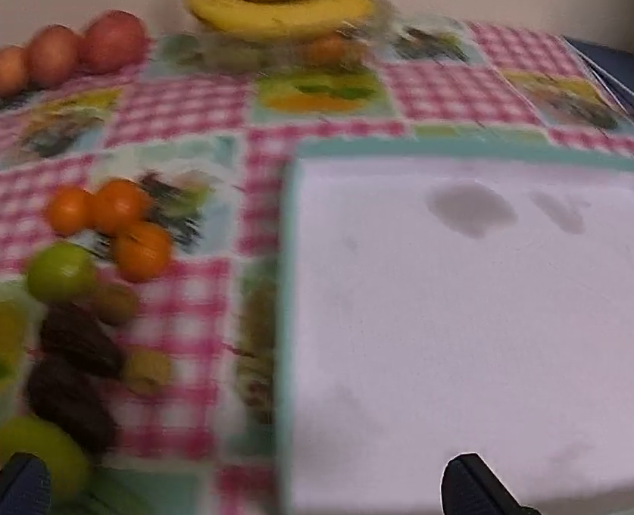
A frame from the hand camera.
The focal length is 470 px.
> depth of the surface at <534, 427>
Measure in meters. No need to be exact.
0.20m
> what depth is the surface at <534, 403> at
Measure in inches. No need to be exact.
8in
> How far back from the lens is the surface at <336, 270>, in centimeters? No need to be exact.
26cm
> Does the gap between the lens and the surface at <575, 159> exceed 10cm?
Yes
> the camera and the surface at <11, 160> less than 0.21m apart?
No
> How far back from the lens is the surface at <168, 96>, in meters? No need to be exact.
0.40m
